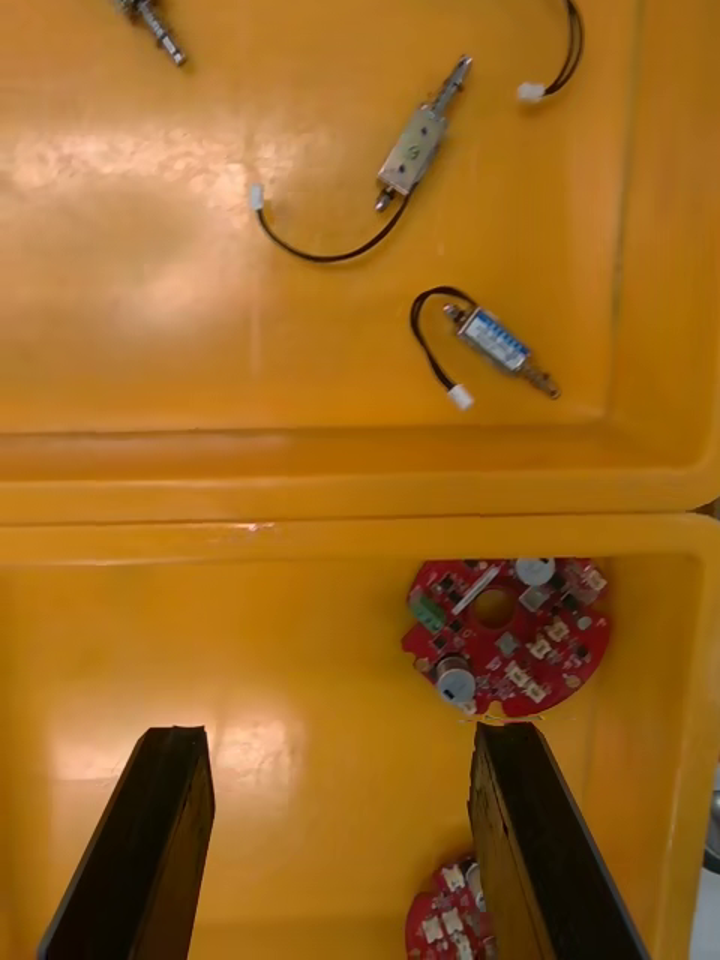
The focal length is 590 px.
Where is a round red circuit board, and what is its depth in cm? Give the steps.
Pixel: (554, 632)
Endpoints: (404, 638), (608, 638)
Size in the image = 608 - 404 = 204 px
Physical size ≈ 9.2 cm
Distance = focal length * physical size / size in the image = 590 * 9.2 / 204 = 26.6 cm
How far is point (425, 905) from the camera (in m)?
0.294
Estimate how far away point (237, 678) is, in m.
0.280
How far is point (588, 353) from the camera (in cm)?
25.3
